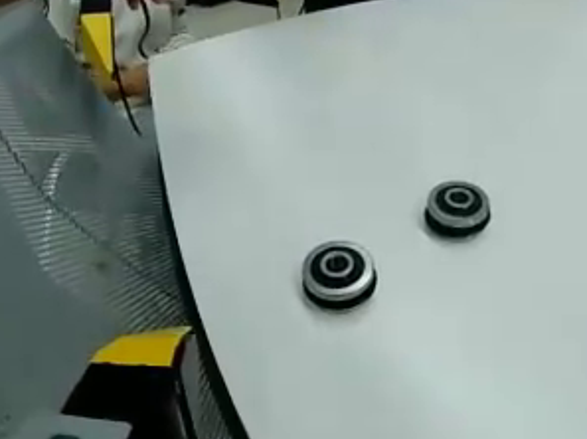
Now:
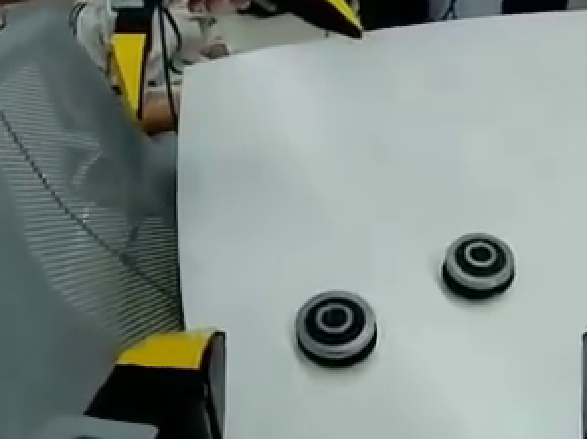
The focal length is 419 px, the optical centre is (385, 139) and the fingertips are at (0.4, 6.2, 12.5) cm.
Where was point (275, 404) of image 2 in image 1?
[288, 350]
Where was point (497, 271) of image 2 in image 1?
[474, 212]
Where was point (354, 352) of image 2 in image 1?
[358, 294]
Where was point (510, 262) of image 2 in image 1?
[486, 203]
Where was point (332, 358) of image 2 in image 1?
[338, 300]
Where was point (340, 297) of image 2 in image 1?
[340, 246]
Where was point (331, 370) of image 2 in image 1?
[337, 312]
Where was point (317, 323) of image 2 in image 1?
[321, 269]
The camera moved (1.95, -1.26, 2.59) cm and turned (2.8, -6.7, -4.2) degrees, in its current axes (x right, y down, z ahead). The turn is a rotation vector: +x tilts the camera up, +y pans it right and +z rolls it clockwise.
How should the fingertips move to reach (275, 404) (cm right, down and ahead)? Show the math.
In image 1: (288, 350)
Lens distortion: too large to triangulate
Depth by eye ≈ 17.4 cm
Right of the camera ≈ -5.5 cm
Down from the camera ≈ 13.2 cm
Offset = (right, down, depth) - fingertips = (-5.5, 13.2, 17.4) - (0.4, 6.2, 12.5) = (-5.9, 7.0, 4.9) cm
Between the fingers? no
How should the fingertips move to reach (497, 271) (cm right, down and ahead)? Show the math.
In image 1: (474, 212)
Lens distortion: too large to triangulate
Depth by eye ≈ 22.9 cm
Right of the camera ≈ 6.5 cm
Down from the camera ≈ 7.7 cm
Offset = (right, down, depth) - fingertips = (6.5, 7.7, 22.9) - (0.4, 6.2, 12.5) = (6.1, 1.5, 10.4) cm
Between the fingers? no
